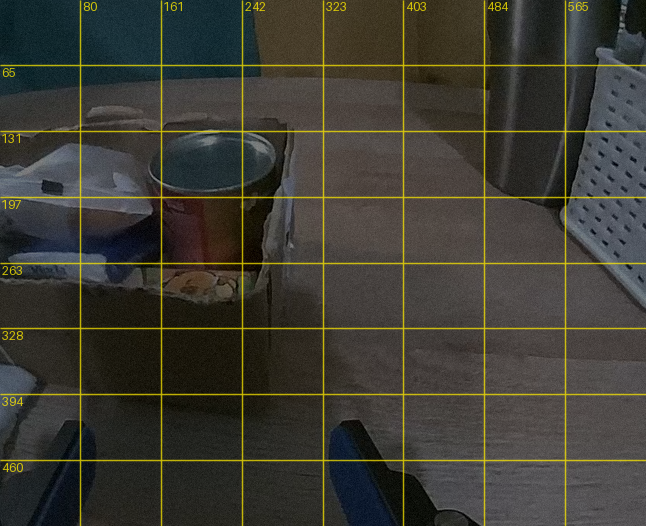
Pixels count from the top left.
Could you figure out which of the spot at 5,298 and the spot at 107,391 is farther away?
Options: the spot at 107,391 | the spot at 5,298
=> the spot at 107,391
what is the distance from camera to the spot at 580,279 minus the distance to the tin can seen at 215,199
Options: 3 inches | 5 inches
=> 3 inches
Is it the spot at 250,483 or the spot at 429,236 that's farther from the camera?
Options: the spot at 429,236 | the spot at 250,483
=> the spot at 429,236
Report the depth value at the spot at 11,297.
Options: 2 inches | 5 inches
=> 5 inches
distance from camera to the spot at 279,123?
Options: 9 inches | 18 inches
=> 9 inches
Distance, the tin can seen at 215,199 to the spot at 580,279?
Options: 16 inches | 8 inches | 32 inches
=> 8 inches
